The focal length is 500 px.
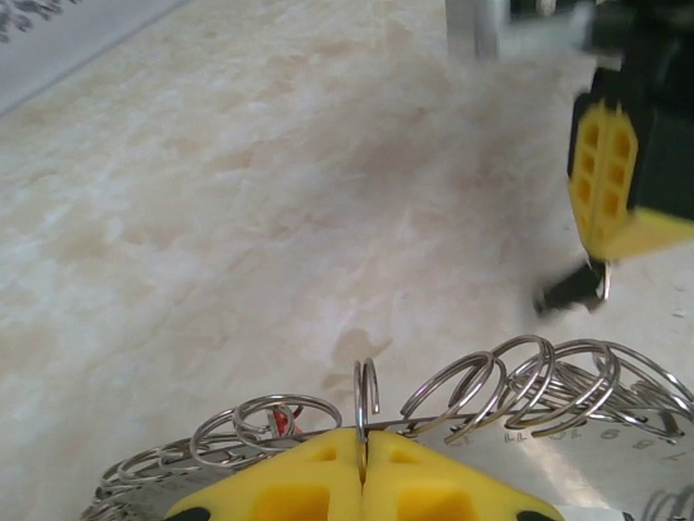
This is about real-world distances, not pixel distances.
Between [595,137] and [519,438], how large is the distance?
153 mm

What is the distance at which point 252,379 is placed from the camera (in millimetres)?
269

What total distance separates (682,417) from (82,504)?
0.848 ft

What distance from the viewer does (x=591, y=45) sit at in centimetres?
19.6

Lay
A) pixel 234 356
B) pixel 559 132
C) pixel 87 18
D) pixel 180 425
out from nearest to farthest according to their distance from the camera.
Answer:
pixel 180 425
pixel 234 356
pixel 559 132
pixel 87 18

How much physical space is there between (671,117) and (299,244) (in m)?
0.216

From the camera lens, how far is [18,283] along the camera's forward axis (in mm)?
336

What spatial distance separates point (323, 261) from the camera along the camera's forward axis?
1.027 ft

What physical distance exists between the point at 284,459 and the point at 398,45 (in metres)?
0.448

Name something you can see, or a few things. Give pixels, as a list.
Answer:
- keyring (557, 386)

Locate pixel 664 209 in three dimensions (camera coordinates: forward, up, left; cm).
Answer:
(18.0, 1.9, -11.8)

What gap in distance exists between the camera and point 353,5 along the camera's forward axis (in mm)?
519

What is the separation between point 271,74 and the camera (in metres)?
0.455

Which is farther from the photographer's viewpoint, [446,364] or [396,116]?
[396,116]

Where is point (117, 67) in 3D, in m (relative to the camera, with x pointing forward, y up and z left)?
(0.500, 0.191, 0.227)

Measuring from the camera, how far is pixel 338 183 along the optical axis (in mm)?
356

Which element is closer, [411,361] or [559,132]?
[411,361]

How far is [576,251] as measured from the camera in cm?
29.3
